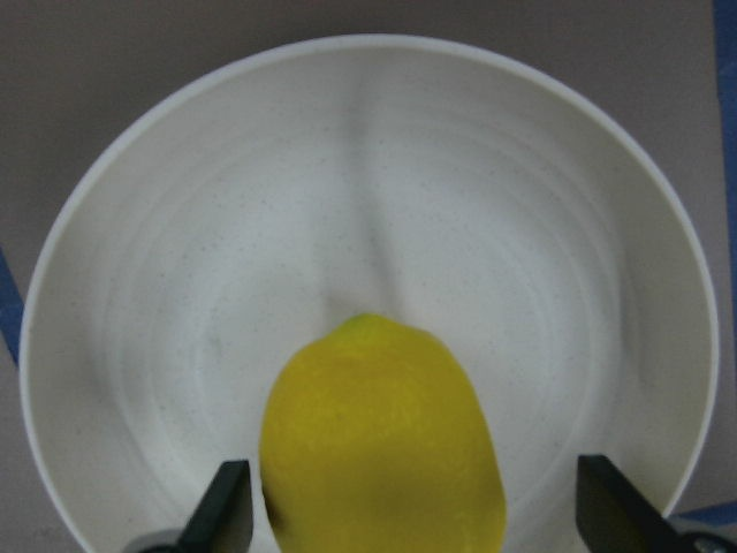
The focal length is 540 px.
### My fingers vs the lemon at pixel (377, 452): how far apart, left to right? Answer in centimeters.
Something like 1.0 cm to the left.

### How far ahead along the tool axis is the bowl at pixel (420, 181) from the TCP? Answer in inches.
Something like 0.3 in.

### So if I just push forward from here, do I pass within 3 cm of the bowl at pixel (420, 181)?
no

